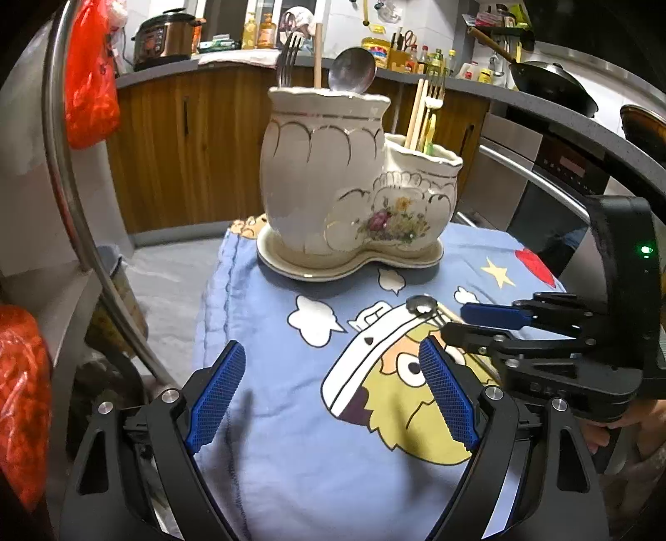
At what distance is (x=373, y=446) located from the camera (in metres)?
0.124

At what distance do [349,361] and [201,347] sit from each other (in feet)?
0.337

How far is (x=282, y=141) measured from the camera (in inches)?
5.55

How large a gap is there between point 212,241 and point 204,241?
44mm

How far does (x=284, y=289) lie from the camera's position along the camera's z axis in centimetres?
20.8

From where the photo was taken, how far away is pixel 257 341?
16.8 cm

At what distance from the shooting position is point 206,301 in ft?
0.596

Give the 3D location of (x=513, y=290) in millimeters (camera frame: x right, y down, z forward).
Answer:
(217, 18, 255)

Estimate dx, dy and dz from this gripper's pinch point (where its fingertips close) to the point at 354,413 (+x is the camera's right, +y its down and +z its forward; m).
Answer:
(0.013, 0.049, 0.009)

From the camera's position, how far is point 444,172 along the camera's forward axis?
6.92 inches

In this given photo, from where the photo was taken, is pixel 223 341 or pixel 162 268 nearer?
pixel 223 341

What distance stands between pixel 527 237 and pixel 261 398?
65.1 centimetres

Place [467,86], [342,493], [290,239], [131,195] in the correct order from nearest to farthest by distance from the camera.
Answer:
1. [342,493]
2. [290,239]
3. [467,86]
4. [131,195]

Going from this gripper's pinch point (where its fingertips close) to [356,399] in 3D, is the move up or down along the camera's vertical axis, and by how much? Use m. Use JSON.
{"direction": "down", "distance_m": 0.043}

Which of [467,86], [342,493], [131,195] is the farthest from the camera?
[131,195]

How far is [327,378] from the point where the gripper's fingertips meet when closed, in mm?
41

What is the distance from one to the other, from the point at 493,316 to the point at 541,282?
0.213 m

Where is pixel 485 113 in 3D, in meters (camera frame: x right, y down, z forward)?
(0.421, -0.450, 0.514)

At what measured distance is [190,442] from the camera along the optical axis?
0.054 meters

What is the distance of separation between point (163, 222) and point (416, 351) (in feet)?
3.745

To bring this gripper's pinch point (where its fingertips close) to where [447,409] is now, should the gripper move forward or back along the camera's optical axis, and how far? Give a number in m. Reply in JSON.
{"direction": "back", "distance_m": 0.051}

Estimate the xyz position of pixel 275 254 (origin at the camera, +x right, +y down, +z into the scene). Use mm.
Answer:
(-50, -18, 213)

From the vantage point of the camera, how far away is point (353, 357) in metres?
0.171

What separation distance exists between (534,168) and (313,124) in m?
0.588

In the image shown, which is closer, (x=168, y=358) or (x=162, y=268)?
(x=168, y=358)

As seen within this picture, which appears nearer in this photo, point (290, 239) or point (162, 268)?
point (290, 239)

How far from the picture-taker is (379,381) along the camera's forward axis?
0.521 feet
